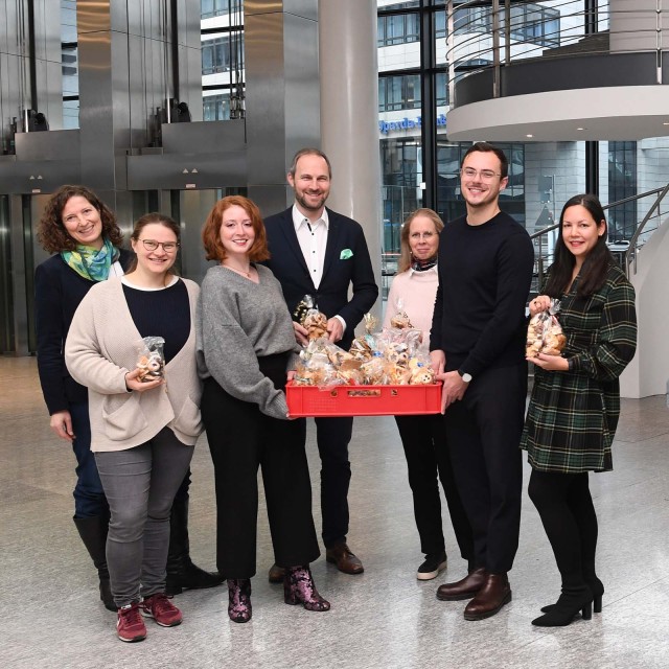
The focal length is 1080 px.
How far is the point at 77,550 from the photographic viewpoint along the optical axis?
554 cm

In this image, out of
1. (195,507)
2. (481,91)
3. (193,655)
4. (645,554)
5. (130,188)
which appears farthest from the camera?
(130,188)

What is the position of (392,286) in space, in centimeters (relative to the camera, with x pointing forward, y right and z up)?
(515, 28, 23)

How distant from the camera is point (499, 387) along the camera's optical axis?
4.31 metres

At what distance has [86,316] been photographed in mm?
4141

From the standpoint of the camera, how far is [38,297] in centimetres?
454

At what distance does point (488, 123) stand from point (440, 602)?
612 cm

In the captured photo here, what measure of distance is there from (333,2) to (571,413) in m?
8.96

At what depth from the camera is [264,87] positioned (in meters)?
12.5

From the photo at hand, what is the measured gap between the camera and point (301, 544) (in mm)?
4496

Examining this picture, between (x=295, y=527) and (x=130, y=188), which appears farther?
(x=130, y=188)

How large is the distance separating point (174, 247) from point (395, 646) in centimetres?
177

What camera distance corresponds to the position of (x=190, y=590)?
15.9ft

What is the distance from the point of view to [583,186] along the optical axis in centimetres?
1461

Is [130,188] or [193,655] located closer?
[193,655]

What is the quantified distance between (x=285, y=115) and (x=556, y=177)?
4.32 metres

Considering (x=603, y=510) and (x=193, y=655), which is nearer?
(x=193, y=655)

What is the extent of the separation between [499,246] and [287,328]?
2.98 feet

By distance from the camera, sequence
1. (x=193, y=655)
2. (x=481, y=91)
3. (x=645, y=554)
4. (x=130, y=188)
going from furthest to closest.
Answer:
(x=130, y=188), (x=481, y=91), (x=645, y=554), (x=193, y=655)

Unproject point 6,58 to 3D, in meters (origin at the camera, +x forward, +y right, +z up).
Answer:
(16.20, -4.93, 4.16)

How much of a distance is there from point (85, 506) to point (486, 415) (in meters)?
1.77

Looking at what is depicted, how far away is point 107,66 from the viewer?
14.3 metres

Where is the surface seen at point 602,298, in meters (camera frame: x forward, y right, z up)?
(4.07, 1.01, 0.14)
